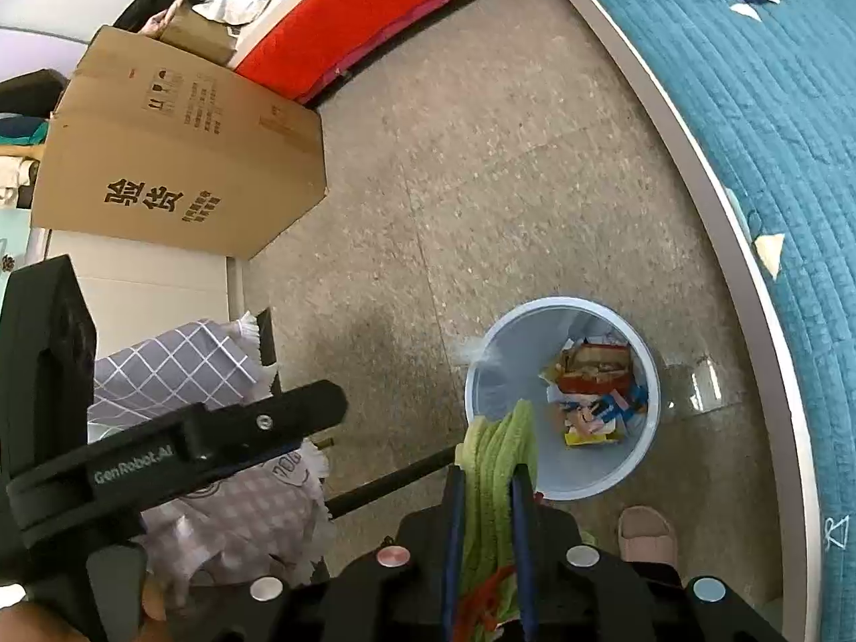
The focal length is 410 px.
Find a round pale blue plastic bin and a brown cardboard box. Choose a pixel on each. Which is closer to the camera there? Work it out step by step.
Round pale blue plastic bin: at (531, 334), depth ≈ 59.2 cm
Brown cardboard box: at (208, 186), depth ≈ 80.0 cm
Depths: 59.2 < 80.0
Answer: round pale blue plastic bin
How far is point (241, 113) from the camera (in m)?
0.769
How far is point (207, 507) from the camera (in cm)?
29.6
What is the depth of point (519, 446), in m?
0.119
